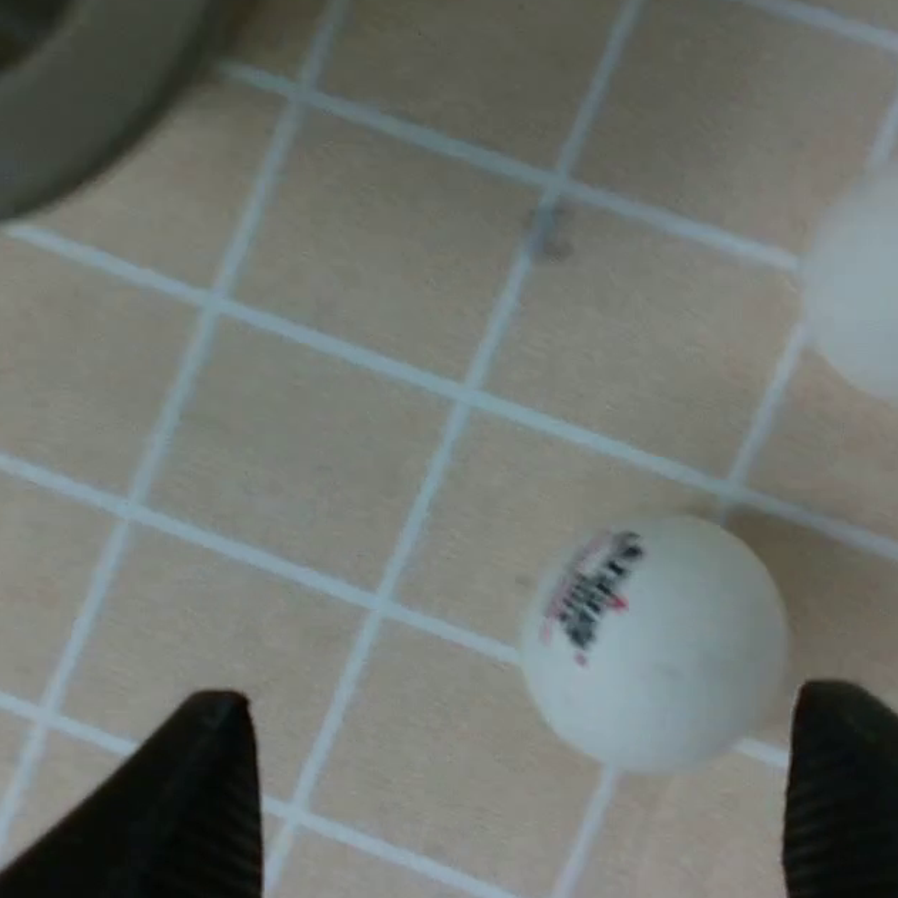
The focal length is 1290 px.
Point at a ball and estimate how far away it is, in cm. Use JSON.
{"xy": [652, 619], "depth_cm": 18.1}
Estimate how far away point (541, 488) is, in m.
0.22
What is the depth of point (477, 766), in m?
0.22
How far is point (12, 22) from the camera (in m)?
0.23
